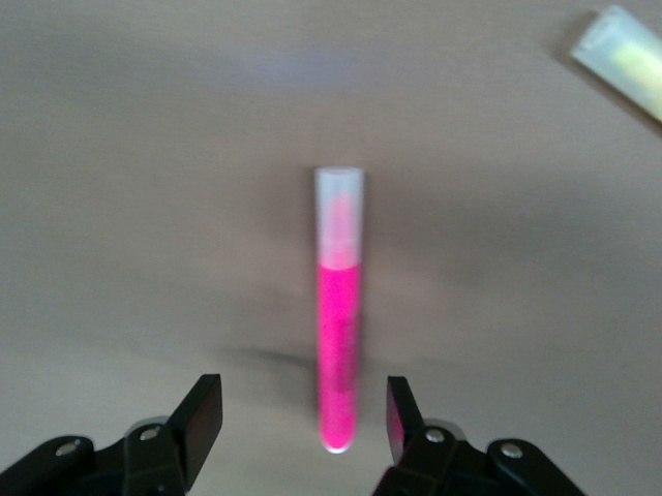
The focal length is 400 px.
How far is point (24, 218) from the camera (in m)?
0.159
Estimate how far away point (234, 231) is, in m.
0.156
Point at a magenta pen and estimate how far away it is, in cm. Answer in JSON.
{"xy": [338, 185], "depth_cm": 14.1}
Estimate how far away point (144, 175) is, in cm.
14.9
